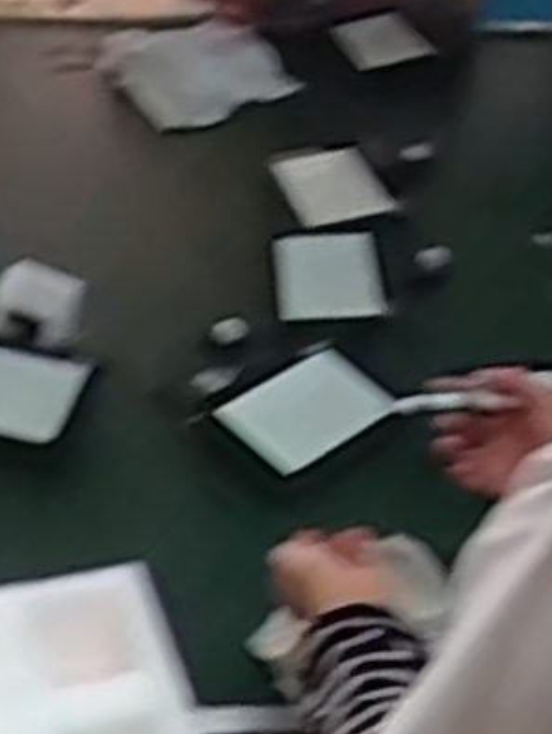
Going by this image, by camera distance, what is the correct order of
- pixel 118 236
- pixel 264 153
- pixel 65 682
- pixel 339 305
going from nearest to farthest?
1. pixel 65 682
2. pixel 339 305
3. pixel 264 153
4. pixel 118 236

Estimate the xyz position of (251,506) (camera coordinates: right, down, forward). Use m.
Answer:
(-0.022, 0.126, 1.181)

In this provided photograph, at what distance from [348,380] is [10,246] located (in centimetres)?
97.8

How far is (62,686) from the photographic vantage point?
495 mm

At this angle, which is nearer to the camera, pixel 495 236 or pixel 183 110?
pixel 495 236

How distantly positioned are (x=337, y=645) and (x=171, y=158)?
1096 millimetres

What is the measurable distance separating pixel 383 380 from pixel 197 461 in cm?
21.1

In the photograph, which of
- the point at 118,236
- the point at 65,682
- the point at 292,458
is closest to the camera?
the point at 65,682

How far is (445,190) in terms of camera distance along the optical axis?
1608mm

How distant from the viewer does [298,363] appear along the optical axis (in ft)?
4.164

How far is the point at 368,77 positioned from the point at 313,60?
0.293ft

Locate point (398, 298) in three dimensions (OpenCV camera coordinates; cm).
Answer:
(13.2, -7.4, 142.9)

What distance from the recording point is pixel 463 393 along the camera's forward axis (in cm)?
99.5

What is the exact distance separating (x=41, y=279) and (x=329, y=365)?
0.289 metres

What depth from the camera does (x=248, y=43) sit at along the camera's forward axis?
1.839m

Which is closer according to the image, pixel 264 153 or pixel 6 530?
pixel 6 530

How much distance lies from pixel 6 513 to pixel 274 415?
26.1 centimetres

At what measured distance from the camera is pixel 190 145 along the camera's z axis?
1.727m

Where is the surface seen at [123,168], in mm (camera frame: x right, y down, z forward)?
(-217, -283, 1874)

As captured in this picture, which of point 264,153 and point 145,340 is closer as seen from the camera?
point 145,340

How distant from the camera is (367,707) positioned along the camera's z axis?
29.07 inches

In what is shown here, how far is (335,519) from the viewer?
114.5 centimetres

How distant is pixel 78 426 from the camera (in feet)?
3.963
